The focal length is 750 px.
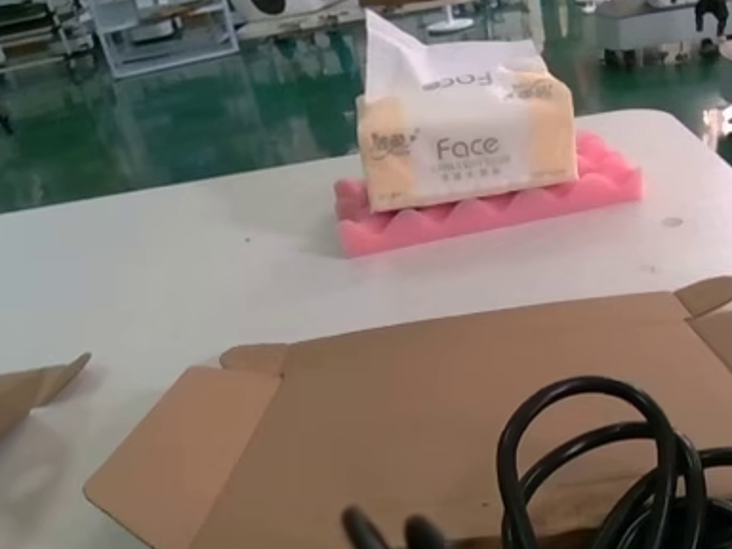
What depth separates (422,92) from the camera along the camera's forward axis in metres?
0.54

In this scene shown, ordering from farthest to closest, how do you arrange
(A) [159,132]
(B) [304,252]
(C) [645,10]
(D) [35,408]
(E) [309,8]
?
1. (A) [159,132]
2. (C) [645,10]
3. (E) [309,8]
4. (B) [304,252]
5. (D) [35,408]

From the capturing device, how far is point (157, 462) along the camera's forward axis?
312mm

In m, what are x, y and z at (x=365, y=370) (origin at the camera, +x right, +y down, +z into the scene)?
(0.000, 0.051, 0.398)

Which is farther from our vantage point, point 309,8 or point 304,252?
point 309,8

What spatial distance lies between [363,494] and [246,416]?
104mm

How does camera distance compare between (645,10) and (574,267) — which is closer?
(574,267)

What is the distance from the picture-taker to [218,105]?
14.906 feet

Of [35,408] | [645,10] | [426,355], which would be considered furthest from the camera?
[645,10]

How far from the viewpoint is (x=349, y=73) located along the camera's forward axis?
4800 millimetres

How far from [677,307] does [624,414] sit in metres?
0.14

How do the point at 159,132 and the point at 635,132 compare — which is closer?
the point at 635,132

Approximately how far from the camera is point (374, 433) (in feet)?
1.08

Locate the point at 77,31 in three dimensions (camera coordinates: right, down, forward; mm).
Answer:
(-2107, -1776, 5955)

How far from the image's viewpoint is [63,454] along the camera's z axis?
0.42 meters

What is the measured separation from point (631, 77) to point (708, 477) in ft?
10.16

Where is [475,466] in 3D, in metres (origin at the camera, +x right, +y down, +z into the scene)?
(0.043, 0.075, 0.286)

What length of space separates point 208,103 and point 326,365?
4.44 m

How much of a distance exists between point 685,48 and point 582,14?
1.27 m

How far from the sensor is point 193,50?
18.880ft

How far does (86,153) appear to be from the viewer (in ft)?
13.33

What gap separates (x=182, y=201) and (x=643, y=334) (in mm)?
505

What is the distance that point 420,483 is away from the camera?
0.930ft
